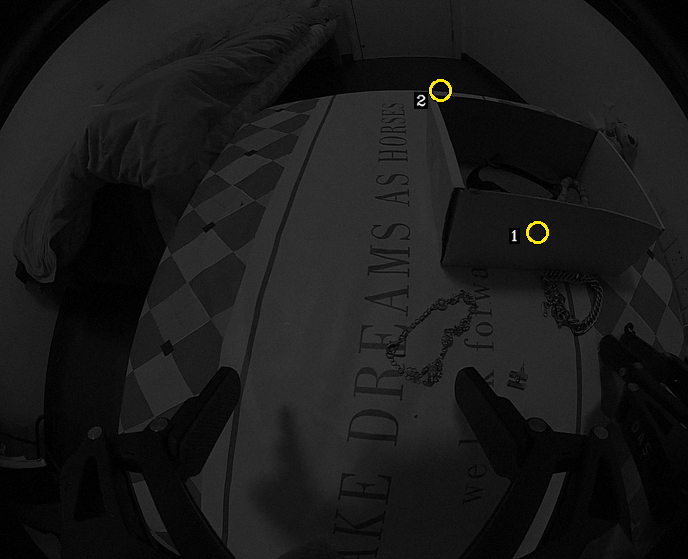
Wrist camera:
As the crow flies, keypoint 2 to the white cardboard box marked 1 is 63.5 in.
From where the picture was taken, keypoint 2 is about 45.2 in away.
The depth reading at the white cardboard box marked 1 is 4.7 in.
